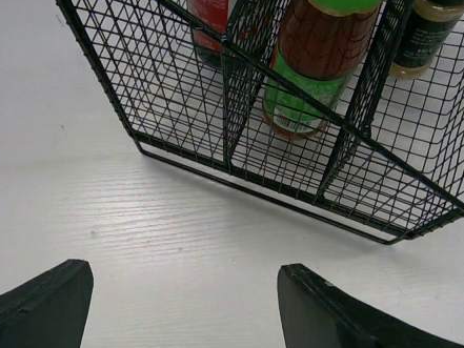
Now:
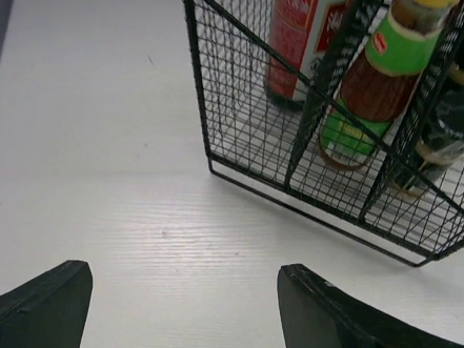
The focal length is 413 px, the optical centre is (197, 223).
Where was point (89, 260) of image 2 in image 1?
[8, 273]
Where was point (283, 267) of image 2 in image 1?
on the gripper
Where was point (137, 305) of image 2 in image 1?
hidden
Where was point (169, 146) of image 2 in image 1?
[91, 126]
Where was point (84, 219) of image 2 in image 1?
out of view
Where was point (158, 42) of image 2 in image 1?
out of view
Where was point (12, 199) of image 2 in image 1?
out of view
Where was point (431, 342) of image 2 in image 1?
on the gripper
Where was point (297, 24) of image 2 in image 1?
out of view
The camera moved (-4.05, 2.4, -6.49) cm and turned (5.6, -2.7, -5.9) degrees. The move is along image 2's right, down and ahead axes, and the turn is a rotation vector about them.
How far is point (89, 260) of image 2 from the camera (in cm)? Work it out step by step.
Match in image 1: (8, 273)
Lens distortion: small
With the camera's turn undone = (8, 273) rotated by (-5.6, 2.7, 5.9) degrees = (22, 294)
Disparity in x = 22 - 89 = -67 px
Pixels from centre = 22 - 197 = -175 px
Depth = (focal length * move right - pixels from centre * move ahead) / disparity = (413 * (-4.05) - (-175) * (-6.49)) / (-67) = (-1672.65 - 1135.75) / (-67) = -2808.4 / (-67) = 41.9 cm
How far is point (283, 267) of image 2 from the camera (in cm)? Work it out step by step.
Match in image 1: it moves with the camera, so can't triangulate
Depth by eye: about 14.7 cm
